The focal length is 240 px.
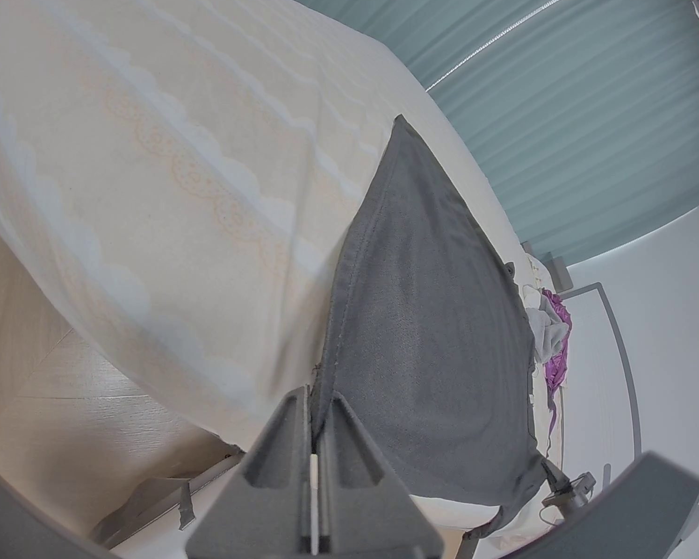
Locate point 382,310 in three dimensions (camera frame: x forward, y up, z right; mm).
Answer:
(158, -20, 22)

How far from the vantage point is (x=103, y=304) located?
0.225 feet

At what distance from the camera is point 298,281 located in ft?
0.396

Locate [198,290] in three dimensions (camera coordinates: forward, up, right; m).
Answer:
(0.087, -0.005, -0.061)

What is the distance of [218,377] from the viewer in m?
0.090

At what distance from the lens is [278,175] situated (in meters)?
0.128

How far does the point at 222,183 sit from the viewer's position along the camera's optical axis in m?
0.102

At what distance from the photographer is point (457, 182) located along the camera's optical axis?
1.595ft

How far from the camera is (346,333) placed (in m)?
0.130

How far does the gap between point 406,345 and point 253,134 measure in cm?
17.0

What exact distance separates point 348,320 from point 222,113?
0.465 feet

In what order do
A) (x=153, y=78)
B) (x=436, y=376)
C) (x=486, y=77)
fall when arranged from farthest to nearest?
(x=486, y=77), (x=436, y=376), (x=153, y=78)

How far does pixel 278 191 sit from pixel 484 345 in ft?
0.944

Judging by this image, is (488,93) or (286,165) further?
(488,93)

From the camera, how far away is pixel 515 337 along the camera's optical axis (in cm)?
41.7

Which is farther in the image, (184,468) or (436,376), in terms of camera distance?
(184,468)

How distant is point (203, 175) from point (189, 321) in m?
0.069

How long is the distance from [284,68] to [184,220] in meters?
0.199

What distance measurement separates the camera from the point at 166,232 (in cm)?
8.1

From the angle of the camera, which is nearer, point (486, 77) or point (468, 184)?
point (468, 184)

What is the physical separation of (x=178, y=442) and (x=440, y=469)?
0.458 meters

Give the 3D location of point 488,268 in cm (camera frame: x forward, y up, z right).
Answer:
(38.9, 1.7, 23.8)

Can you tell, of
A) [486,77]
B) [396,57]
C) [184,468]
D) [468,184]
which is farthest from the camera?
[486,77]
